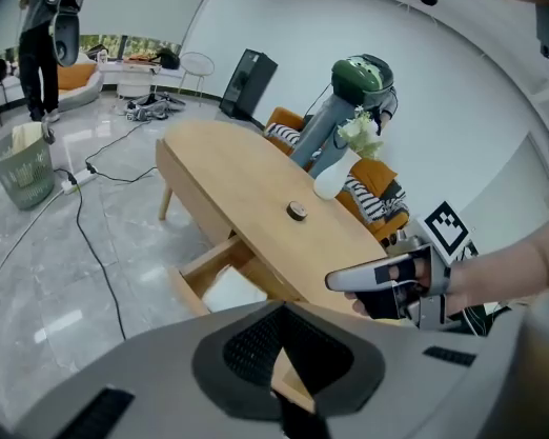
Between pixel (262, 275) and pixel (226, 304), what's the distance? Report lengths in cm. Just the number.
12.8

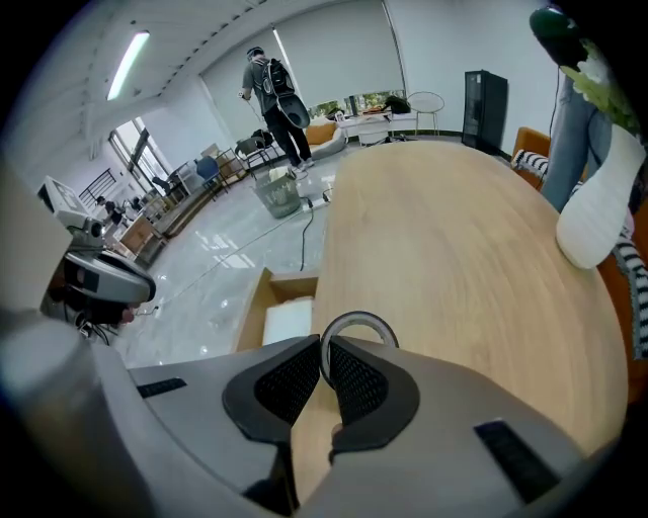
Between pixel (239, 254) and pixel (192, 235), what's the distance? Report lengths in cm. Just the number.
144.7

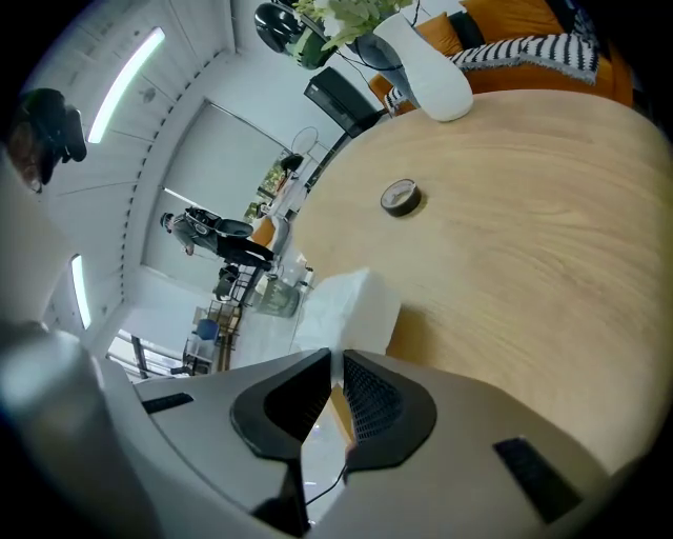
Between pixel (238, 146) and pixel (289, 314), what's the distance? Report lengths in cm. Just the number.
296.1

